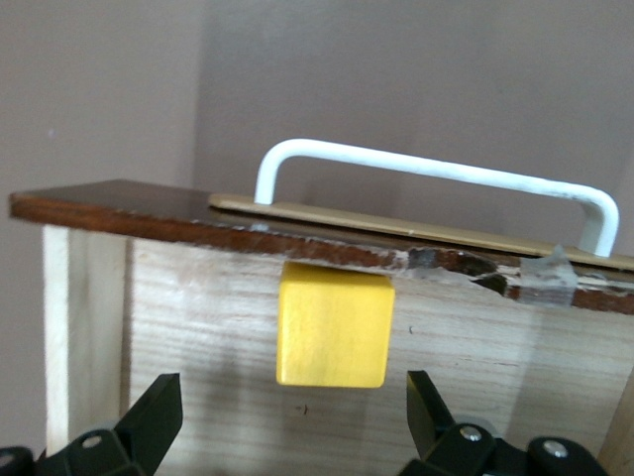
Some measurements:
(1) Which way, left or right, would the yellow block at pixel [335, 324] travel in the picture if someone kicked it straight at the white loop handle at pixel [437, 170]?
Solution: right
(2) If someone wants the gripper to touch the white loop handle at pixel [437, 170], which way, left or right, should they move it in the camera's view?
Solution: right
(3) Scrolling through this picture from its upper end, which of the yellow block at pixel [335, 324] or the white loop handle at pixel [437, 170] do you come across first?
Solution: the white loop handle
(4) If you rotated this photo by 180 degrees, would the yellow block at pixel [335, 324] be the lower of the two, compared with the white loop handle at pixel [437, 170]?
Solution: no
